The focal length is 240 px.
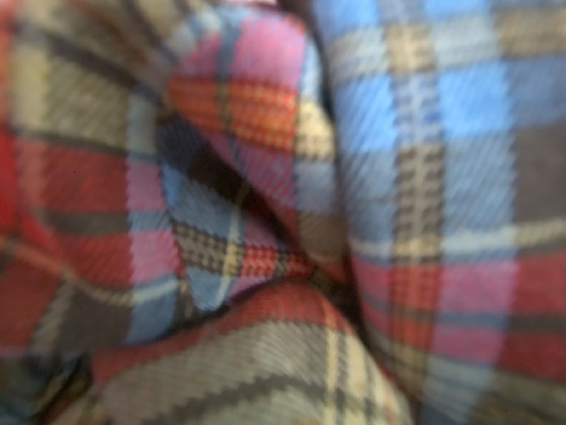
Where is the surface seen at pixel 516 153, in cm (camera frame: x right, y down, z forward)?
(4.3, -1.0, 4.6)

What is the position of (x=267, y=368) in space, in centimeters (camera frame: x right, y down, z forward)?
(-0.3, 2.9, 4.7)

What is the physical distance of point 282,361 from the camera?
0.049 m

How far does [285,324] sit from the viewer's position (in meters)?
0.053

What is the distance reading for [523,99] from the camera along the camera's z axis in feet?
0.148

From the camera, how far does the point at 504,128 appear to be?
0.149 ft

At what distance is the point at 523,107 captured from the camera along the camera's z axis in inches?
1.78

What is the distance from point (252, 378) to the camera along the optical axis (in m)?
0.046

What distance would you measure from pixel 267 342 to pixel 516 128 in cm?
6.1

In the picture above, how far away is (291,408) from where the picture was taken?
0.045m

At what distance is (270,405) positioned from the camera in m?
0.044

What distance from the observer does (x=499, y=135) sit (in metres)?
0.046

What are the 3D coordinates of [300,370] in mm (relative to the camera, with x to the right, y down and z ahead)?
(4, 30, 49)
